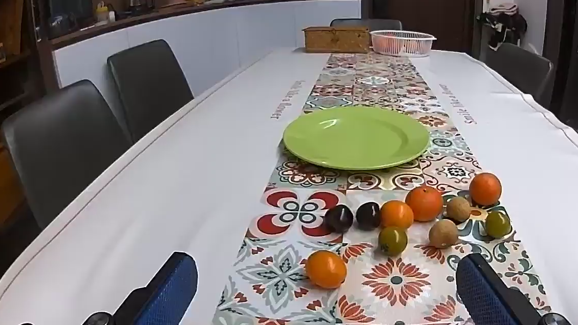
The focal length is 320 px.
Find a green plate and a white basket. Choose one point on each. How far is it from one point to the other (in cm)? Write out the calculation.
Green plate: pixel (340, 137), depth ≈ 48.9 cm
White basket: pixel (391, 43), depth ≈ 110.1 cm
Difference in the image plane ≈ 47.1 cm
Depth difference = 110.1 - 48.9 = 61.2 cm
Distance = sqrt(difference in the image plane^2 + depth difference^2) = sqrt(47.1^2 + 61.2^2) = 77.2 cm
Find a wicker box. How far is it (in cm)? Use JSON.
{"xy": [320, 38], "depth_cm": 116.3}
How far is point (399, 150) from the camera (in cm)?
44.1
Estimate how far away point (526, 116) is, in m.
0.588
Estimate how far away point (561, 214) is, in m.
0.309
